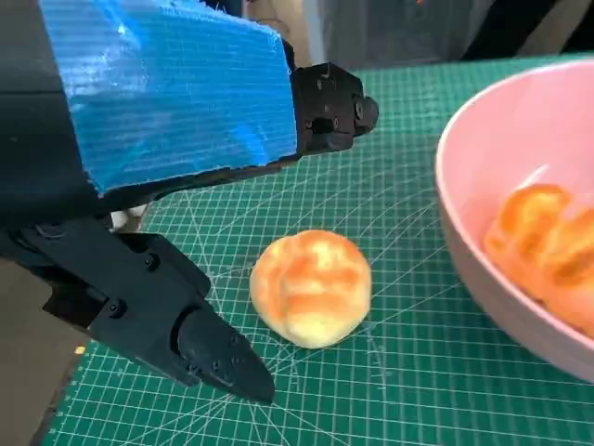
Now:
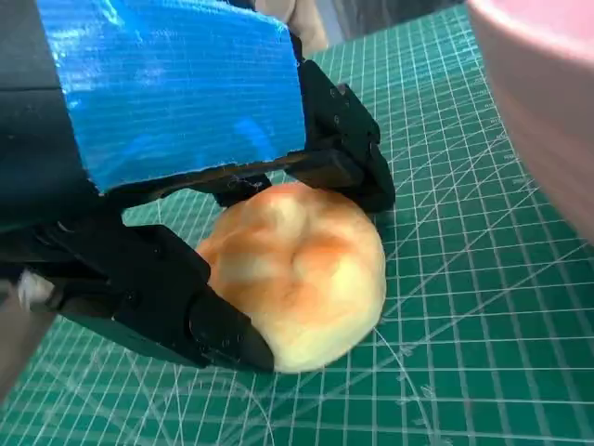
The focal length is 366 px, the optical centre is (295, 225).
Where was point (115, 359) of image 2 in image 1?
hidden
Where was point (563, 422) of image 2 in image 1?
[442, 364]
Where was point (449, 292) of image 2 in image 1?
[398, 295]
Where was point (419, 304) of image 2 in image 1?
[381, 300]
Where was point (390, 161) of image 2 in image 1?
[369, 198]
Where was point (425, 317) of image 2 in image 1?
[384, 308]
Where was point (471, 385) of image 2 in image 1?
[404, 346]
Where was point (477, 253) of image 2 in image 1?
[416, 274]
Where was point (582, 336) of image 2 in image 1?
[458, 326]
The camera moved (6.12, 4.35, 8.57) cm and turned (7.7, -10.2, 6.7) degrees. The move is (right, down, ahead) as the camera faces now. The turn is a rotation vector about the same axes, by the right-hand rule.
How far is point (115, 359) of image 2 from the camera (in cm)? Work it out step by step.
Same point in image 1: hidden, so can't triangulate
Depth ~ 18.2 cm
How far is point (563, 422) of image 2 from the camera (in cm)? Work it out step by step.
Same point in image 1: (442, 364)
Lens distortion: small
With the camera's turn undone = (442, 364) rotated by (-7.7, 10.2, -6.7) degrees = (559, 416)
Disparity in y = 416 - 422 = -6 px, too small to triangulate
Depth ~ 10.1 cm
